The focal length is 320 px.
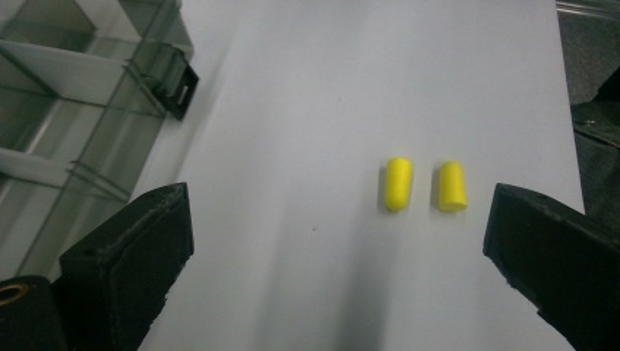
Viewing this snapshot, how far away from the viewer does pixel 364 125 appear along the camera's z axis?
174 mm

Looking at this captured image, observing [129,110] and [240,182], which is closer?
[129,110]

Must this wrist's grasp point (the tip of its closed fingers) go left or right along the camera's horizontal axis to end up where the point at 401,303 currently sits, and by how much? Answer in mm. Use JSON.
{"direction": "right", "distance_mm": 31}

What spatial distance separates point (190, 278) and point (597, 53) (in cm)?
135.7

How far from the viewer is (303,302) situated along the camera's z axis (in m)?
0.142

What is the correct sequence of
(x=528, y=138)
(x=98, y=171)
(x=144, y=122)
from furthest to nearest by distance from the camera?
(x=528, y=138)
(x=144, y=122)
(x=98, y=171)

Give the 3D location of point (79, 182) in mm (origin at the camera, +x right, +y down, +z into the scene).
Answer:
(-87, 2, 119)

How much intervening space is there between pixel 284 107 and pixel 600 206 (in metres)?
0.249

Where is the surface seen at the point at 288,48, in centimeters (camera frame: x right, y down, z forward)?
(-1.3, -7.7, 19.3)

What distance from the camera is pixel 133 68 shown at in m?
0.135

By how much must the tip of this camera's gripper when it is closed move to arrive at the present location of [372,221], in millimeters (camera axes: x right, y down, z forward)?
(21, 15, 42)

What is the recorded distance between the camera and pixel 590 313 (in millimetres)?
63

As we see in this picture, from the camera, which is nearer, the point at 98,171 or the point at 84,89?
the point at 98,171

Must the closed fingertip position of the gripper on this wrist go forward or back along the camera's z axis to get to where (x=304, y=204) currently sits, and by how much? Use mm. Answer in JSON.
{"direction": "forward", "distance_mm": 44}

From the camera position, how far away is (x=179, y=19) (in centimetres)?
16.3

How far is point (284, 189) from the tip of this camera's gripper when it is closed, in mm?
52

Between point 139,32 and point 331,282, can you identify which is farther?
point 139,32

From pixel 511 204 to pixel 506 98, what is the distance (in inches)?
5.15

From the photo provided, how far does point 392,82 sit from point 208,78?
10.7 cm

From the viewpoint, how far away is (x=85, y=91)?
0.162m

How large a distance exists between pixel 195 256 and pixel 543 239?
133mm

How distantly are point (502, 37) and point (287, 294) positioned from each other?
0.661 ft

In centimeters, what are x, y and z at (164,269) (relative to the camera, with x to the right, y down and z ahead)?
(-3.4, 2.2, 7.4)

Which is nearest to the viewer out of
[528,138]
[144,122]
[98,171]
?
[98,171]

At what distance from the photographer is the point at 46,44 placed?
16.0cm

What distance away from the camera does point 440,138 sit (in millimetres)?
172

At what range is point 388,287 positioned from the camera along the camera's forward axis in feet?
0.474
